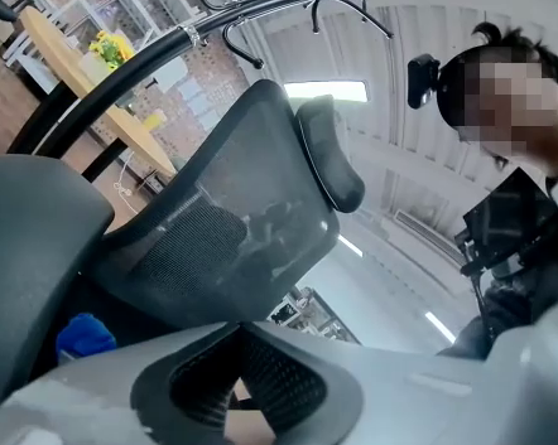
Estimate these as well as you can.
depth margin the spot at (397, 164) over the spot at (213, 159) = 176 centimeters
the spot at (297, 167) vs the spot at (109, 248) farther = the spot at (297, 167)
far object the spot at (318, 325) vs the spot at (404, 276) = the spot at (318, 325)
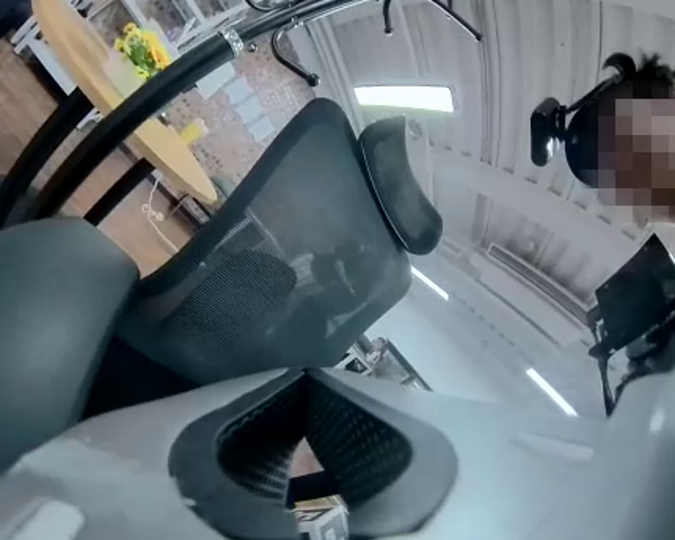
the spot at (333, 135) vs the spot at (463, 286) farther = the spot at (463, 286)
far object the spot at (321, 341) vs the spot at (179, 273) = the spot at (321, 341)
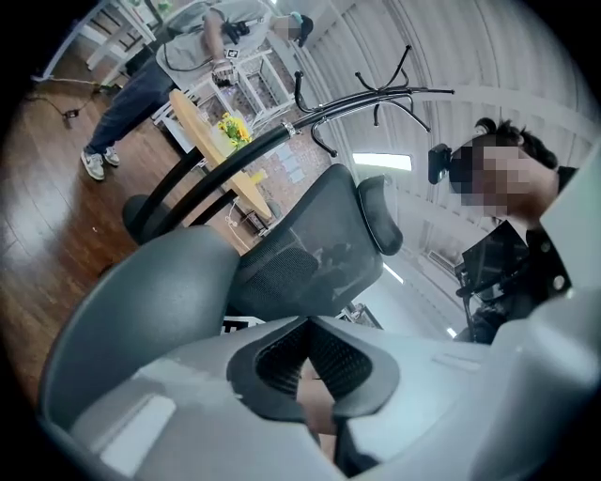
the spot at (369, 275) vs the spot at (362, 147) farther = the spot at (362, 147)
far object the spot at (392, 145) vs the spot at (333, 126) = the spot at (333, 126)
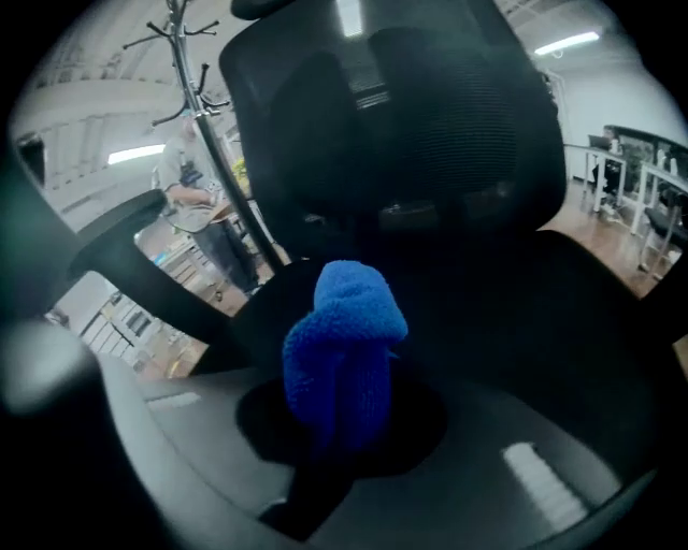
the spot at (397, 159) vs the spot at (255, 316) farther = the spot at (255, 316)
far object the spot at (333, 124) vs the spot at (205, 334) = the spot at (205, 334)
